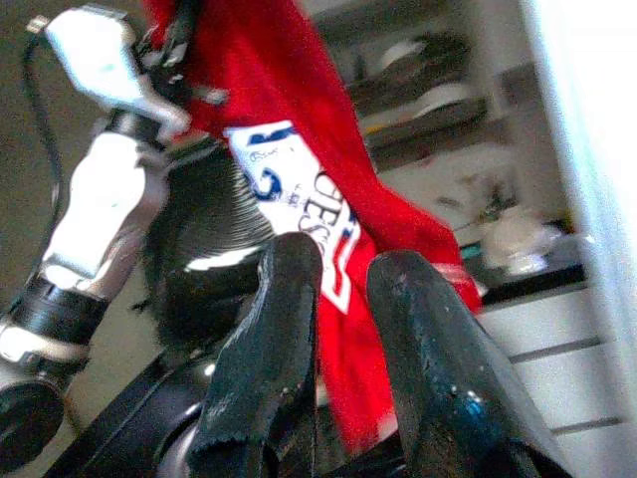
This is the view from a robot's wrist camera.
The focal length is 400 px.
> I'd like the distance from the camera to the garment at (328, 179). Use inches. Reply in plain English.
Around 13.2 inches.
> I'd like the distance from the camera to point (157, 100). Use inches. Reply in plain English.
Around 12.2 inches.
> I'd like the distance from the camera to point (133, 61). Use inches. Reply in plain English.
Around 11.5 inches.
> I'd like the distance from the camera to point (603, 181). Use inches. Reply in plain English.
Around 10.4 inches.
> I'd like the distance from the camera to point (255, 319). Use inches. Reply in plain English.
Around 2.8 inches.
> I'd like the distance from the camera to point (132, 164). Use inches. Reply in plain English.
Around 12.1 inches.
